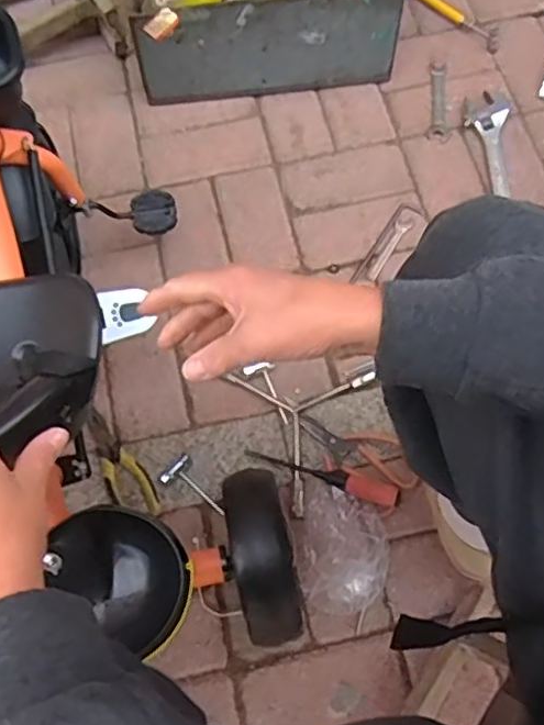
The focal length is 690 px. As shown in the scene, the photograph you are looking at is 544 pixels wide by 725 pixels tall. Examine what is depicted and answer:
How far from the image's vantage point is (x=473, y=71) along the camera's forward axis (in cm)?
112.1

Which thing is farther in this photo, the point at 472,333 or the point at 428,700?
the point at 428,700

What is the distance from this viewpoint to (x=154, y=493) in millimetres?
872

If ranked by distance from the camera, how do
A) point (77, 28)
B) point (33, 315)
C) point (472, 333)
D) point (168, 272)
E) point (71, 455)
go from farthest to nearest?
point (77, 28), point (168, 272), point (71, 455), point (33, 315), point (472, 333)

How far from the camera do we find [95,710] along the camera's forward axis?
29.3 centimetres

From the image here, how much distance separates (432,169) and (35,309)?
672 millimetres

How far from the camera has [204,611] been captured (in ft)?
2.666

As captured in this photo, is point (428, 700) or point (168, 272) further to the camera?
point (168, 272)

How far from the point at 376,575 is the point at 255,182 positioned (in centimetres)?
60.1

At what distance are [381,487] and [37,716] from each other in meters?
0.613

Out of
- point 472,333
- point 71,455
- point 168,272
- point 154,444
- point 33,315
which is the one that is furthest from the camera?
point 168,272

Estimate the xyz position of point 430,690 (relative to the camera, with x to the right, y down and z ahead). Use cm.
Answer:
(17.9, 37.2, 77.7)

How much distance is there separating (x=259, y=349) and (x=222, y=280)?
0.169 ft

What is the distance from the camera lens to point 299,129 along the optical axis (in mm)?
1086

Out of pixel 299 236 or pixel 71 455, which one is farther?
pixel 299 236

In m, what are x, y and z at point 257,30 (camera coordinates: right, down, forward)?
(-0.021, -0.475, 1.001)

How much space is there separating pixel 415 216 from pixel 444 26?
36.5 cm

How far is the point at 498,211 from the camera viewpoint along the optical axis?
48.8cm

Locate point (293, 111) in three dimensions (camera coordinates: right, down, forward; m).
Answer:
(0.034, -0.395, 1.102)

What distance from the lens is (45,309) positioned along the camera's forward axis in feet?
2.117

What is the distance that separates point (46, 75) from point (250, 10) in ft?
1.132

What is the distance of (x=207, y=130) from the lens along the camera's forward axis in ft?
3.574

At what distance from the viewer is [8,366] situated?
0.625 meters
